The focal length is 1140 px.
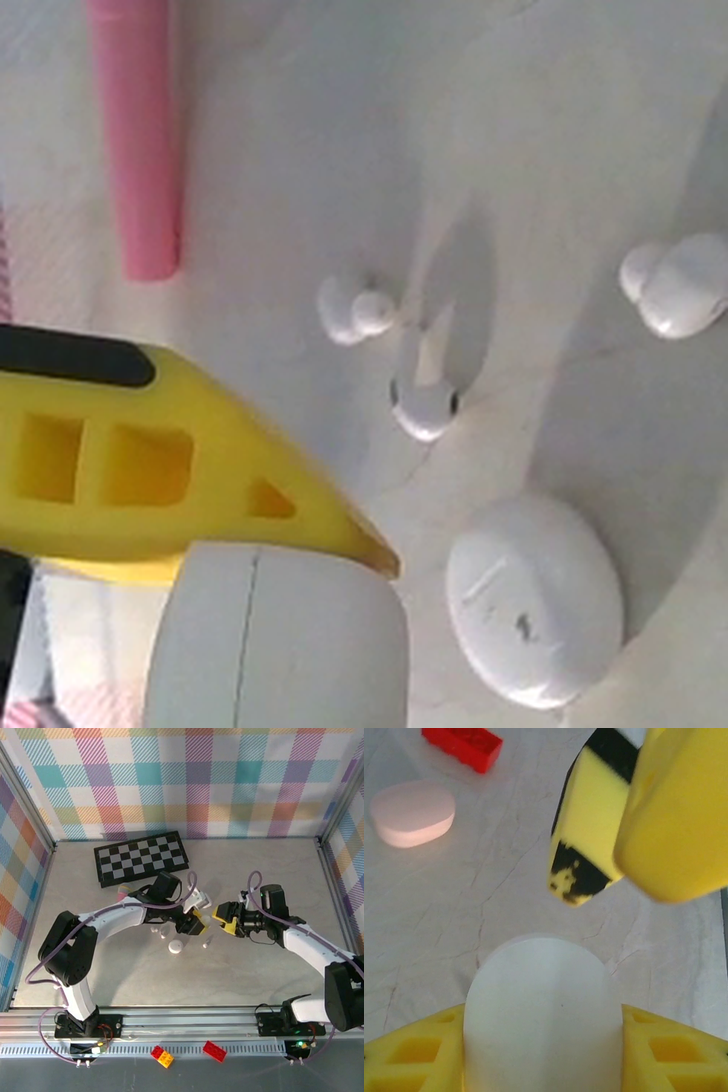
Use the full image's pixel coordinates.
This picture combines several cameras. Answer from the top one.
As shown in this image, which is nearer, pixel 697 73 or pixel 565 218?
pixel 697 73

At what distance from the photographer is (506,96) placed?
10.88 inches

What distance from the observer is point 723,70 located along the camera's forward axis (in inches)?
8.75

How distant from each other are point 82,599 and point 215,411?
21.68 inches

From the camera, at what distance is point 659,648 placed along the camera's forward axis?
24.7cm

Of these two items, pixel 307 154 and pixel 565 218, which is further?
pixel 307 154

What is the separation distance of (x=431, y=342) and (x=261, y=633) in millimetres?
202

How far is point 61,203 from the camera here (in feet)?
1.942

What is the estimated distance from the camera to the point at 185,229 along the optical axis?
451mm

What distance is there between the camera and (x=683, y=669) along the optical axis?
243mm

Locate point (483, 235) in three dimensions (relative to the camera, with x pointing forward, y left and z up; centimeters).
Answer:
(28.8, -2.9, 3.1)

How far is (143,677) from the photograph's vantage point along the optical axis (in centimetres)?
56.4

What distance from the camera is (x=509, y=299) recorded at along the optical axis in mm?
281

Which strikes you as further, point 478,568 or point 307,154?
point 307,154

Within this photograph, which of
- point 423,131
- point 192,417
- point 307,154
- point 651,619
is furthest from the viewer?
point 307,154

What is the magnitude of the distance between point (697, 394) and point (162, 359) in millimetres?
132

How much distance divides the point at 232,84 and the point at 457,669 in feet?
0.701

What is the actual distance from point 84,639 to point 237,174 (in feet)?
1.174

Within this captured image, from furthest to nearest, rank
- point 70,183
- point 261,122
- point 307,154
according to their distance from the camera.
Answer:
point 70,183 > point 261,122 > point 307,154

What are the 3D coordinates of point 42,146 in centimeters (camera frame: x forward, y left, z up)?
(61.2, 17.4, 11.8)

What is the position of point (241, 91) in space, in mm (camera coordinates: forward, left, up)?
(397, 43, 93)

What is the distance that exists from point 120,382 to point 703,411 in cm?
13.7

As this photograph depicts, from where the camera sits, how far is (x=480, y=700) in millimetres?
307
